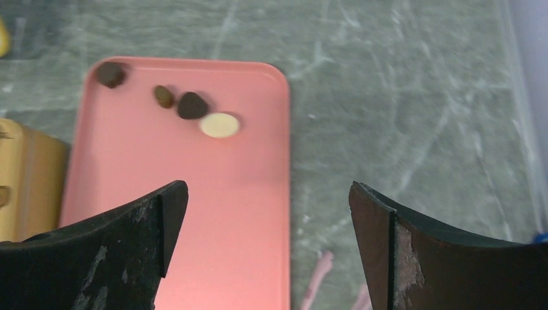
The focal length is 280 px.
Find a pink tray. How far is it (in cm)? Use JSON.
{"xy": [141, 148], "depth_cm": 29.9}
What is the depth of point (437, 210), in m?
0.317
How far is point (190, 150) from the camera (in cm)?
30.4
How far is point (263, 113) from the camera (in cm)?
32.0
